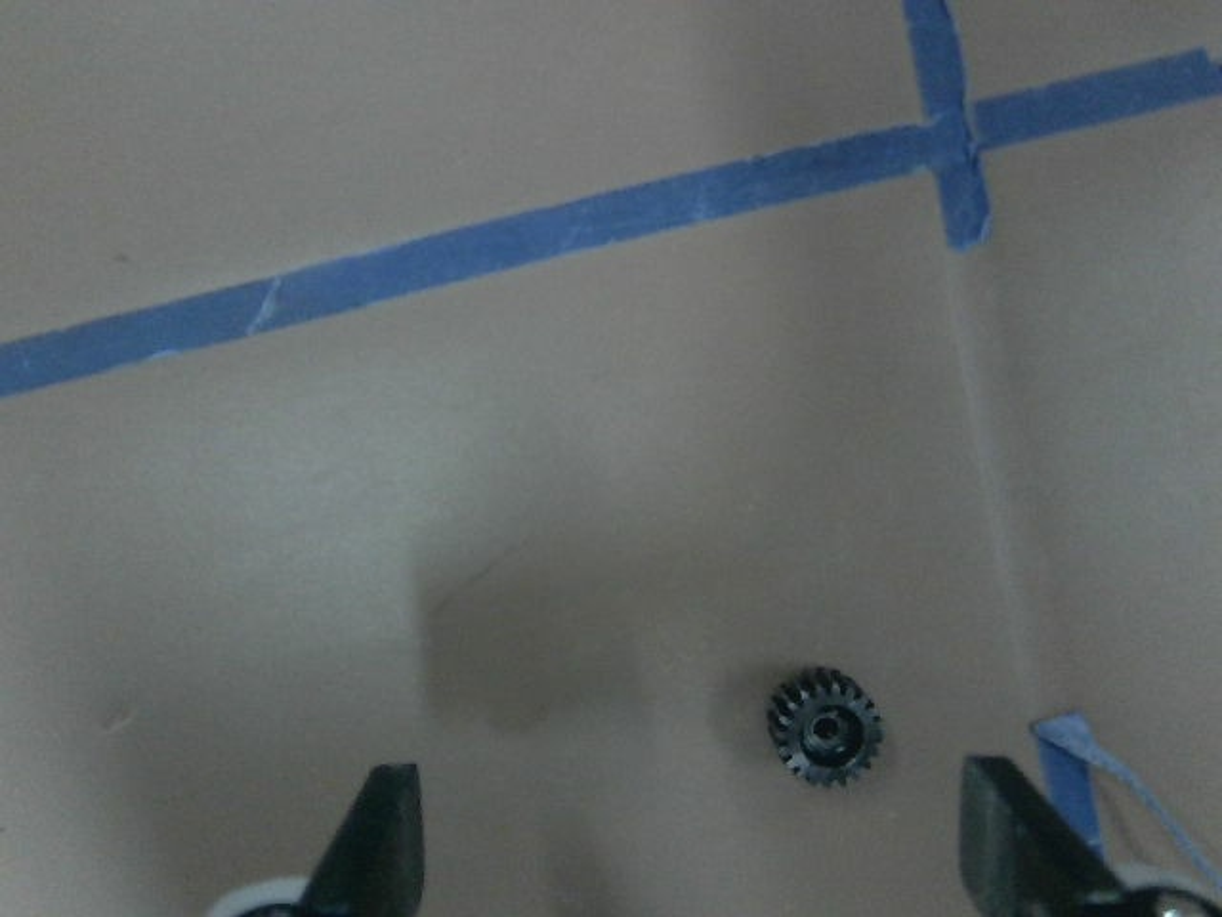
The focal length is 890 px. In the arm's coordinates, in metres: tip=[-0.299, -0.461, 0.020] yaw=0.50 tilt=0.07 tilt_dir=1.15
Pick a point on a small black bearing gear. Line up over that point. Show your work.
Small black bearing gear: pixel (825, 725)
Where the gripper would land: (669, 726)
Gap right in the picture ≈ 0.032 m
Gap up in the picture ≈ 0.002 m
Picture right, in the arm's axes = (cos(yaw), sin(yaw)) = (cos(0.50), sin(0.50)) = (0.878, 0.479)
Picture up, in the arm's axes = (-sin(yaw), cos(yaw)) = (-0.479, 0.878)
Move = gap right × picture right + gap up × picture up = 0.032 × (0.878, 0.479) + 0.002 × (-0.479, 0.878) = (0.027, 0.017) m
Target = tip + move = (-0.299, -0.461) + (0.027, 0.017) = (-0.272, -0.444) m
Length of the move = √(0.027² + 0.017²) = 0.032 m
Already lined up (within 0.02 m)? 0.032 ≥ 0.02, so no
